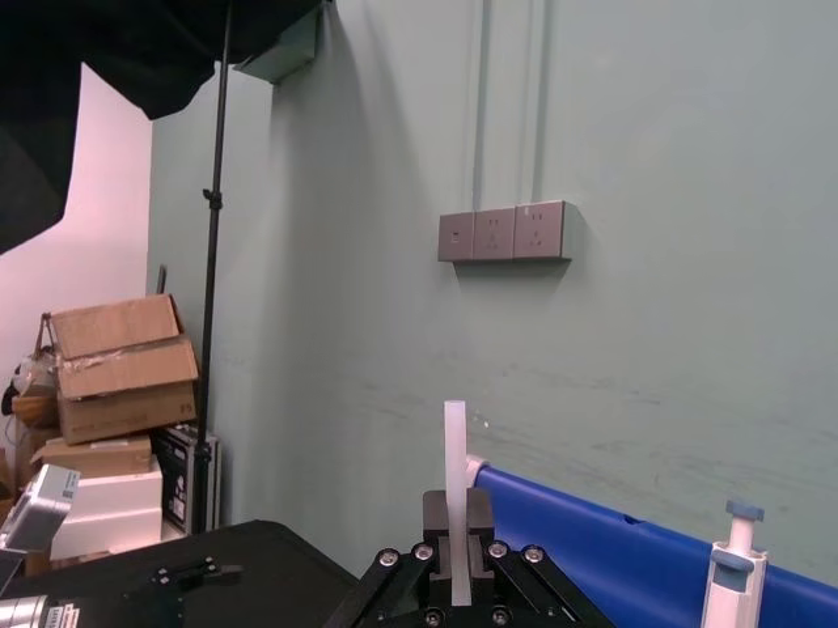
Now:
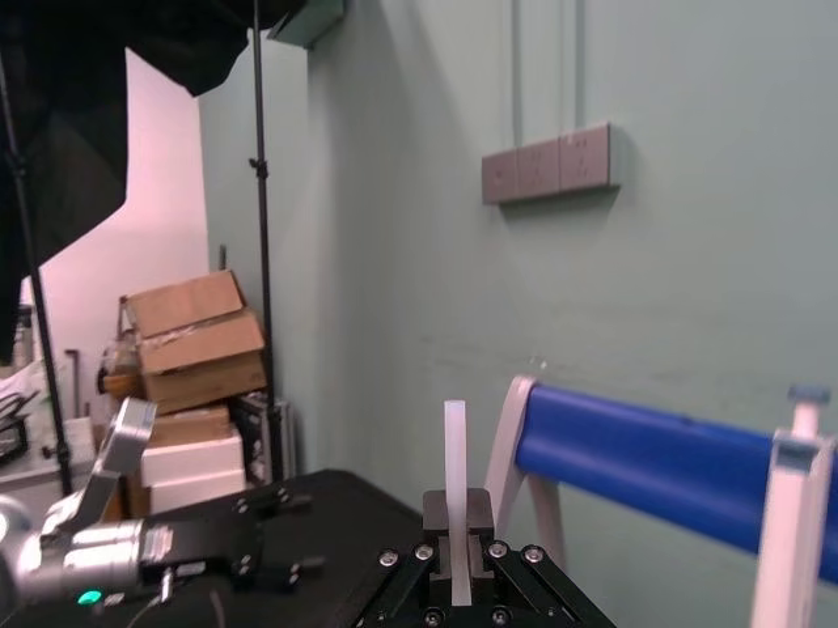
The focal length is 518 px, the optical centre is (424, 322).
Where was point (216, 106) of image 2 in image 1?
[172, 128]
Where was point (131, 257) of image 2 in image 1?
[60, 269]
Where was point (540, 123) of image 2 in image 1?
[498, 191]
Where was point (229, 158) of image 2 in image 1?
[180, 180]
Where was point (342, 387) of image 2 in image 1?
[278, 427]
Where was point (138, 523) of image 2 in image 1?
[39, 601]
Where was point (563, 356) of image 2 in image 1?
[506, 418]
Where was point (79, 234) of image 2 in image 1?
[4, 249]
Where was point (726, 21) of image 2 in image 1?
[672, 124]
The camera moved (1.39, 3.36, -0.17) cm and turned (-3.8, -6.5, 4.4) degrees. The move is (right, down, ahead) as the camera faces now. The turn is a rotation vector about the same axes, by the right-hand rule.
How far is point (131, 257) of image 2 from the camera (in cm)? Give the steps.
Match in image 1: (60, 269)
Lens distortion: small
With the camera's turn undone = (60, 269) rotated by (3.8, 6.5, -4.4) degrees = (135, 263)
Disparity in y = 263 - 257 = 6 px, too small to triangulate
Depth ≈ 229.6 cm
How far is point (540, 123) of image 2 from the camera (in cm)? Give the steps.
Match in image 1: (498, 191)
Lens distortion: small
With the camera's turn undone = (498, 191) rotated by (3.8, 6.5, -4.4) degrees = (549, 143)
Disparity in y = 143 - 123 = 20 px
Pixels from centre = 143 - 322 = -179 px
Depth = (focal length × move down - pixels from centre × move ahead) / disparity = (518 × 3.36 - (-179) × (-0.17)) / 20 = (1740.48 - 30.43) / 20 = 1710.05 / 20 = 85.5 cm
